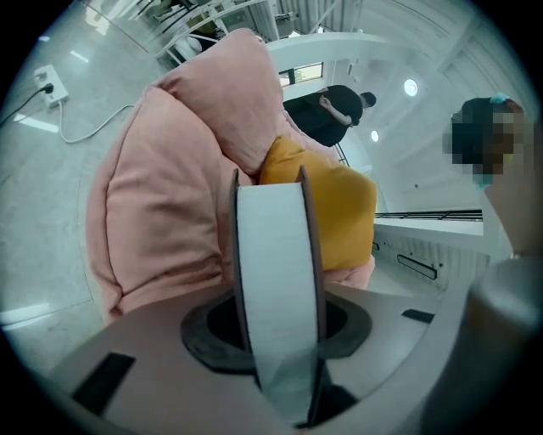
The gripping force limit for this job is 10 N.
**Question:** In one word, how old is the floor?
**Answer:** Unknown

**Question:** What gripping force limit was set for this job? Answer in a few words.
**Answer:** 10 N

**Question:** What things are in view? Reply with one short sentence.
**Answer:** There are pink cushions, a yellow cushion, a white power strip with cables, ceiling lights and people.

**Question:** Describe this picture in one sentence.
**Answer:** A wide-angle view past a gripper shows pink and yellow cushions in a bright white room, with people in the background.

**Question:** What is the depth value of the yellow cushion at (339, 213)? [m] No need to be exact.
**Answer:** Looks like 0.33 m.

